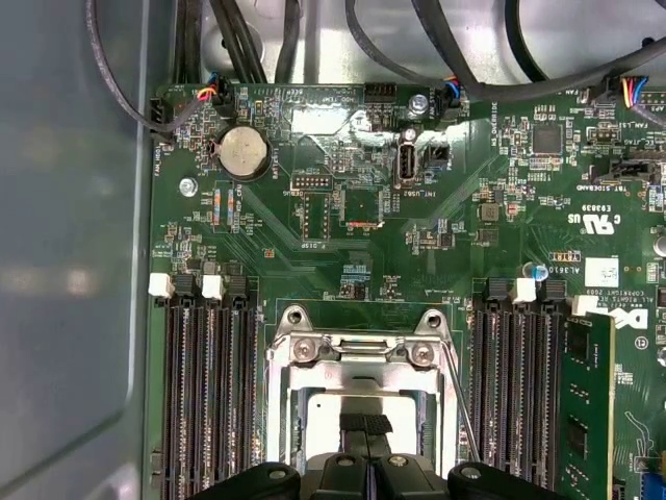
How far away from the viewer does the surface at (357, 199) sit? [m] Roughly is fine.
Depth: 0.17m.
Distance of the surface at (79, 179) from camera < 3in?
No
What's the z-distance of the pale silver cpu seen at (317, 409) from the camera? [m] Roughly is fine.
Close to 0.16m.
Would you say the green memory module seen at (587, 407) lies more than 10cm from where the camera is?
Yes
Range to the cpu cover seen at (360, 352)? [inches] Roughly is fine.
About 6in from the camera.
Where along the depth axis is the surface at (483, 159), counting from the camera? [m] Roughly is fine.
I'd estimate 0.17m.
